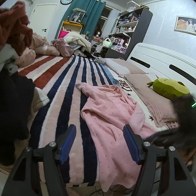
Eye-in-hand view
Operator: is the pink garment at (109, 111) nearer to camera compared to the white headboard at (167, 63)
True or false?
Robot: true
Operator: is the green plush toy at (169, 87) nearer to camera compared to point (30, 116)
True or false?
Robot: false
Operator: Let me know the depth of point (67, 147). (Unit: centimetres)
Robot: roughly 8 centimetres
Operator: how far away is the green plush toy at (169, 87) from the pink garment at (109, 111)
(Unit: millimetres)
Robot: roughly 544 millimetres
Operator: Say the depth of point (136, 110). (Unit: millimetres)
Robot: roughly 395 millimetres
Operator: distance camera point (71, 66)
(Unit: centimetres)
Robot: roughly 75 centimetres
